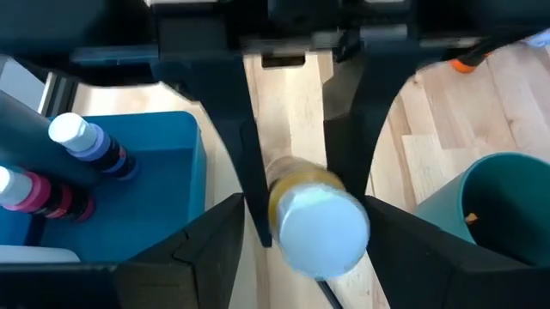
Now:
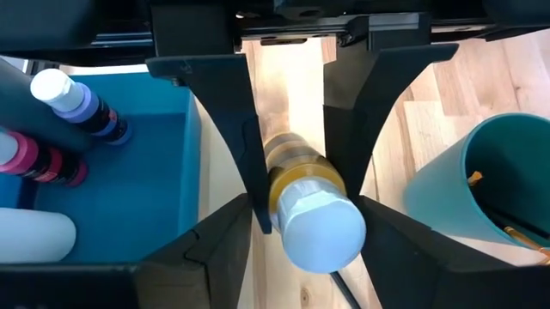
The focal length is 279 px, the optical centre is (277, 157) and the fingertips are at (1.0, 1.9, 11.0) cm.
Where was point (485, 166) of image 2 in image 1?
[481, 203]
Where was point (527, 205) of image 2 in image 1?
[527, 243]
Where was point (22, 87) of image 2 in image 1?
[39, 128]
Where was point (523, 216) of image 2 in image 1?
[525, 255]
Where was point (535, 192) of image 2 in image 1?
[534, 230]
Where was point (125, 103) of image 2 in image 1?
[134, 140]
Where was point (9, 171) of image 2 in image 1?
[23, 209]
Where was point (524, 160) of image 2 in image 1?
[520, 196]
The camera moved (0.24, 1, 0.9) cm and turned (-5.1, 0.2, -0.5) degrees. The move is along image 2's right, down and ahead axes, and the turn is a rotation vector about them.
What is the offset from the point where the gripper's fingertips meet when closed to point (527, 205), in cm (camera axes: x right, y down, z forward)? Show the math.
Same point in image 1: (527, 243)
Lens distortion: small, but there's too little parallax to triangulate reliably
Estimated depth ≈ 20.4 cm
Right of the camera ≈ 18.5 cm
Down from the camera ≈ 3.6 cm
From the fingertips = (right, down, depth) - fingertips = (18.5, 3.6, 20.4) - (1.0, 1.9, 11.0) = (17.5, 1.7, 9.4) cm
Would the fingertips close on that exact spot? no
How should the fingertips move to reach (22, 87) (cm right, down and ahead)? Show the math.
Same point in image 1: (39, 128)
Lens distortion: small, but there's too little parallax to triangulate reliably
Estimated depth ≈ 21.2 cm
Right of the camera ≈ -19.6 cm
Down from the camera ≈ -5.4 cm
From the fingertips = (right, down, depth) - fingertips = (-19.6, -5.4, 21.2) - (1.0, 1.9, 11.0) = (-20.6, -7.3, 10.2) cm
Would the fingertips close on that exact spot? no
